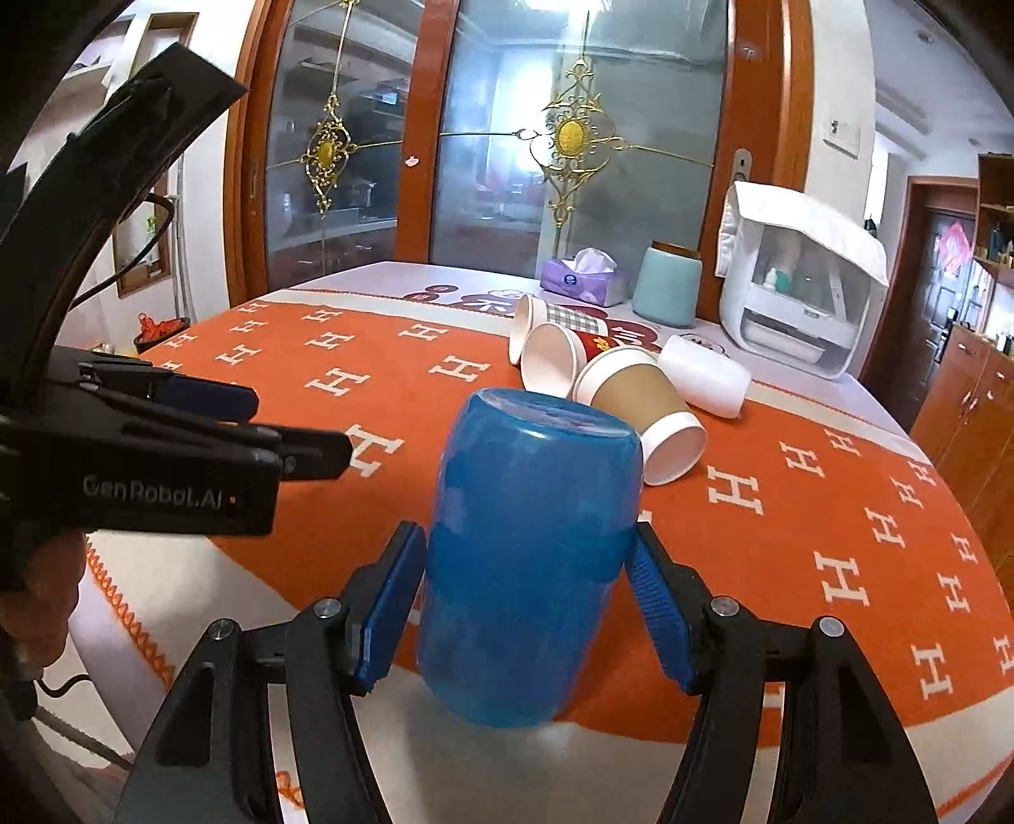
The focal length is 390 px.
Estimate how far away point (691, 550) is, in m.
0.213
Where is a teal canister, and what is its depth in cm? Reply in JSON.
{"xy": [667, 287], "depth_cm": 58.5}
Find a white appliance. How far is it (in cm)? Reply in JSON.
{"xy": [804, 273], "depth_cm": 49.0}
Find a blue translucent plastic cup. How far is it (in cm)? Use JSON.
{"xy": [540, 476], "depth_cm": 8.6}
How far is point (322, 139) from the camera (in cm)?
76.5
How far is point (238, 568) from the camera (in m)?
0.159
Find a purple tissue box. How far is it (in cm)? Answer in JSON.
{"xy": [593, 287], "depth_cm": 64.7}
